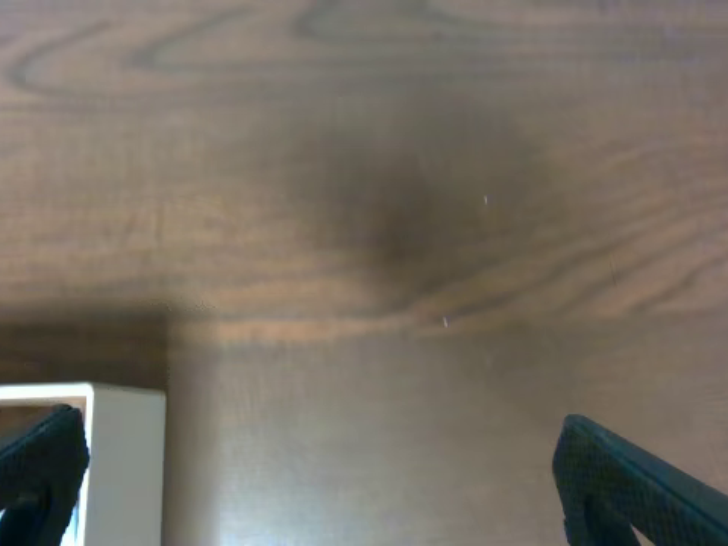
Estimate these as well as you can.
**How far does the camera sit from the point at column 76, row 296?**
32.4 cm

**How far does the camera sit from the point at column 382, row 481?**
30.0 cm

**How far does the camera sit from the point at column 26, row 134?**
35.8 cm

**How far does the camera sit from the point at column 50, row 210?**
34.1 cm

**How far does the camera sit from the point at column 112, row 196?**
34.6 cm

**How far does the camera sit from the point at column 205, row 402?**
30.8 cm

